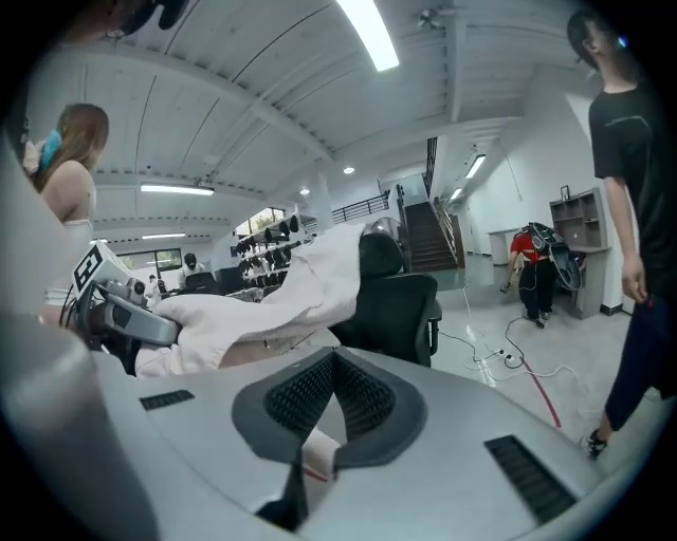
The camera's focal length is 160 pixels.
the surface at (198, 178) or the surface at (463, 343) nearer to camera
Answer: It's the surface at (463, 343).
How far from the camera would you say the surface at (404, 126) is?
Answer: Looks like 1.86 m.
Let me know how far beyond the surface at (471, 342) the surface at (273, 135) sits along the viewing direction.
Answer: The surface at (273, 135) is farther by 0.54 m.
How far does the surface at (234, 144) lie from the point of view of this shot?
Answer: 1.68 m from the camera.
what is distance of the surface at (196, 197) to the camera
Answer: 2.51 m, roughly.
Measure the straight-line distance from the surface at (273, 135) to the surface at (471, 342).
Answer: 3.49 m or so.
